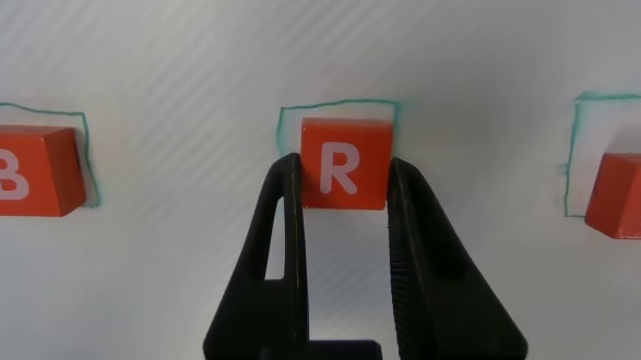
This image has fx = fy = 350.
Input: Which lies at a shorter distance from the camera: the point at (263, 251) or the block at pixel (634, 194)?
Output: The point at (263, 251).
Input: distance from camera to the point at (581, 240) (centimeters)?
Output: 14.6 centimeters.
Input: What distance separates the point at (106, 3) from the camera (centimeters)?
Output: 11.2 centimeters.
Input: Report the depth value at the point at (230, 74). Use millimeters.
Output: 120 millimeters.
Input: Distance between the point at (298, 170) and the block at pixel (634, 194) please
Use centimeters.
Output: 11.7 centimeters.
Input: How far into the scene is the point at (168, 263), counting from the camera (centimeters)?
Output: 14.2 centimeters.
